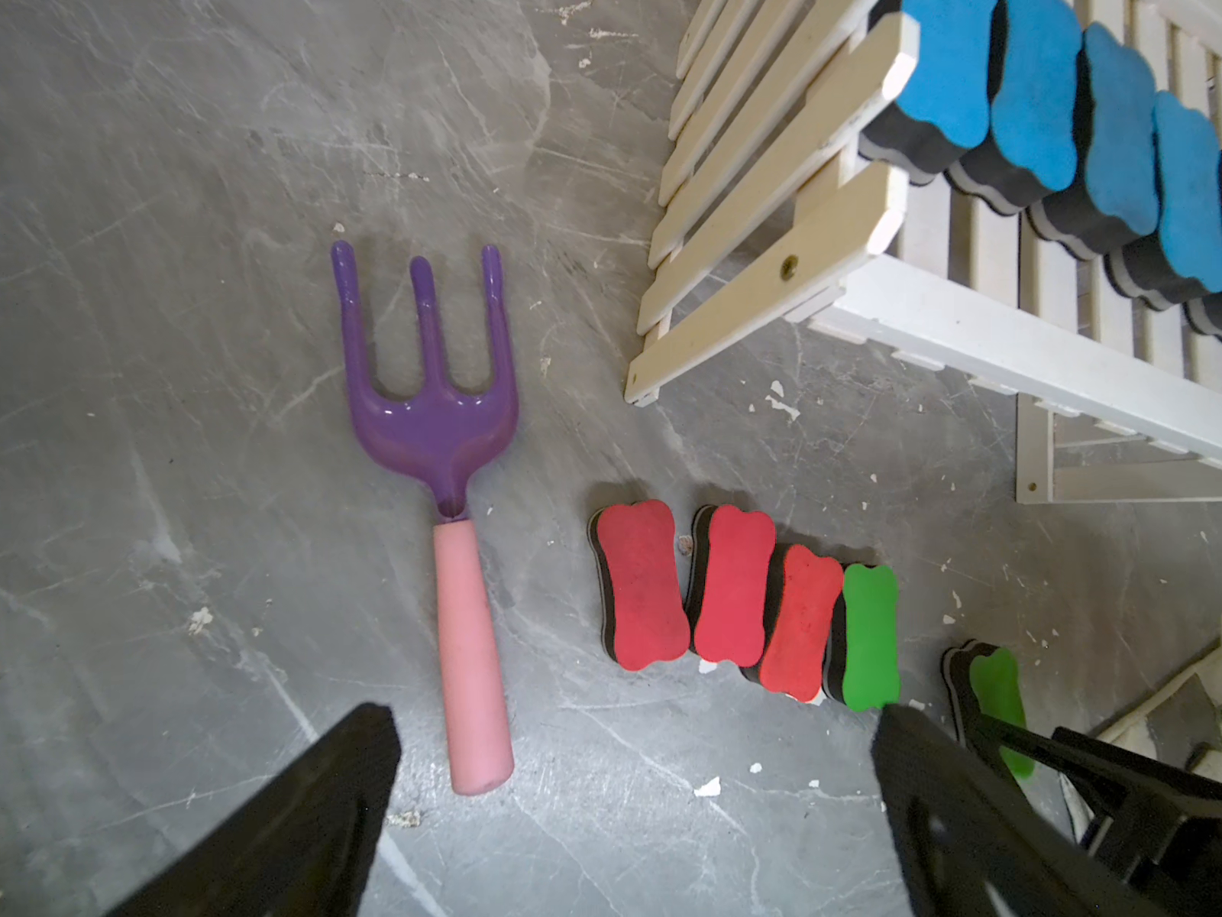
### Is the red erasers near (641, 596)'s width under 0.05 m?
Yep.

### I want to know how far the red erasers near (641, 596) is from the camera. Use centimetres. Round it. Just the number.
24

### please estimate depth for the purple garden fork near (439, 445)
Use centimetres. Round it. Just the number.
23

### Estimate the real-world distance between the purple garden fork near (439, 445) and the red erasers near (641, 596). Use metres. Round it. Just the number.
0.11

